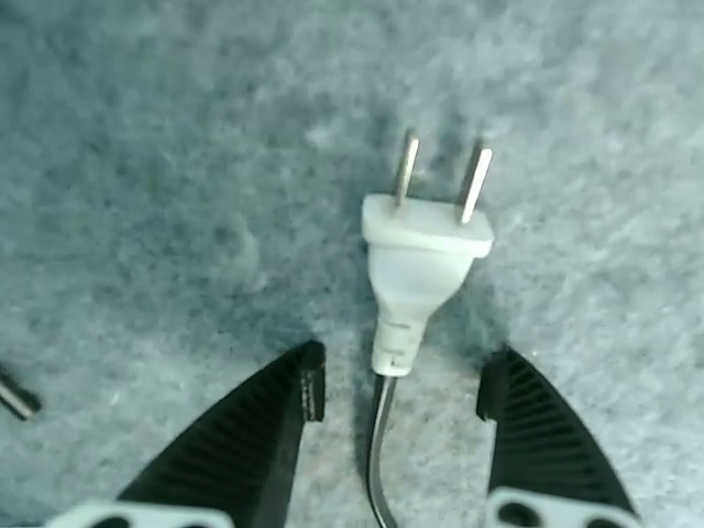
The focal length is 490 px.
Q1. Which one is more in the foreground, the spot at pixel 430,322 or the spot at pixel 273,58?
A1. the spot at pixel 273,58

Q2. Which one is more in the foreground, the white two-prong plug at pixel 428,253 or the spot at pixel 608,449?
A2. the white two-prong plug at pixel 428,253

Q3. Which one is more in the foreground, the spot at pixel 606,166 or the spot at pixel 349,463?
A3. the spot at pixel 606,166

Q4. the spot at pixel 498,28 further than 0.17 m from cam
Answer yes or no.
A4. no

